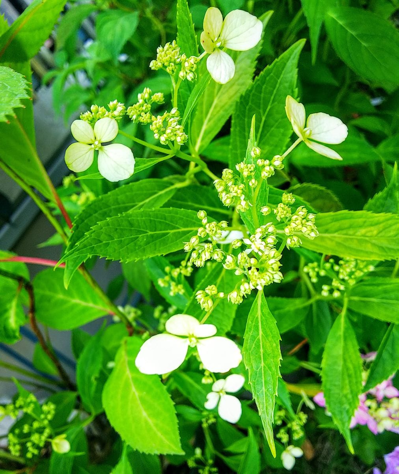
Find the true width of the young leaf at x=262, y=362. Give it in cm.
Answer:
about 1.1 centimetres
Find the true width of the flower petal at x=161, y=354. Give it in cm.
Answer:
about 1.2 centimetres
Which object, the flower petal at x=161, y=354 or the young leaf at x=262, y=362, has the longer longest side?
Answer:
the young leaf
